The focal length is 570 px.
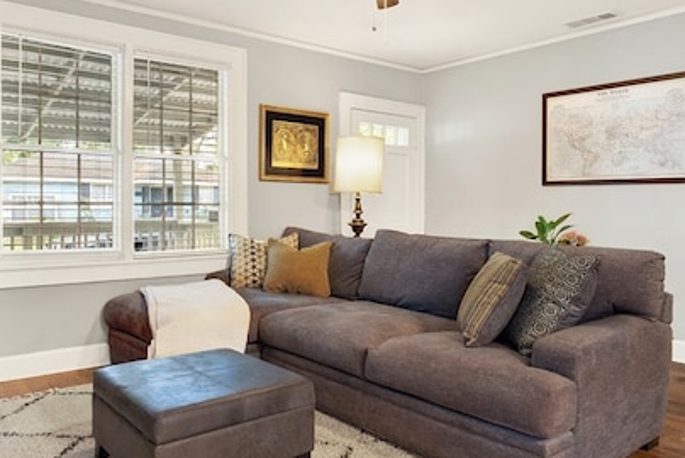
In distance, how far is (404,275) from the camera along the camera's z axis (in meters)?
3.50

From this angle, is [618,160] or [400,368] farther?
[618,160]

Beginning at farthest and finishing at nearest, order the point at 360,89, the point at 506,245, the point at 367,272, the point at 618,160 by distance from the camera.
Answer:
the point at 360,89 → the point at 618,160 → the point at 367,272 → the point at 506,245

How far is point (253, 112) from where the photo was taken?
4.59 m

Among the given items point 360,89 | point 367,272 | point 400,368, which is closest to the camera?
point 400,368

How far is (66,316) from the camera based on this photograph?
3703mm

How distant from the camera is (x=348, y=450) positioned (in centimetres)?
257

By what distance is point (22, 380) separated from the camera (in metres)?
3.45

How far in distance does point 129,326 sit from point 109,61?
1856 mm

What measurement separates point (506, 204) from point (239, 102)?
259cm

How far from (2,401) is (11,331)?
1.88 ft

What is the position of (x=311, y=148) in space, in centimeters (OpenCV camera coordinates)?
(-29, -72, 500)

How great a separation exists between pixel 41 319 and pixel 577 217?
4126 mm

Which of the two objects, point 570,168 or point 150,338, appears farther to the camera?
point 570,168

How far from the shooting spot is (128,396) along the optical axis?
207cm

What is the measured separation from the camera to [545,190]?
503cm

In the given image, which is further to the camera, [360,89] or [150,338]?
[360,89]

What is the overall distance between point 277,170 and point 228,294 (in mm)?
1491

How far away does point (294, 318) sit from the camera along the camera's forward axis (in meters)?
3.26

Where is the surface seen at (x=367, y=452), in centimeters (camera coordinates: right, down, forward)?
(10, 97, 256)

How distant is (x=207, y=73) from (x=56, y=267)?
184 cm

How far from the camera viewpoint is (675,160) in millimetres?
4253

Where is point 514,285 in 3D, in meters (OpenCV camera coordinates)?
(0.74, 0.24, 2.54)
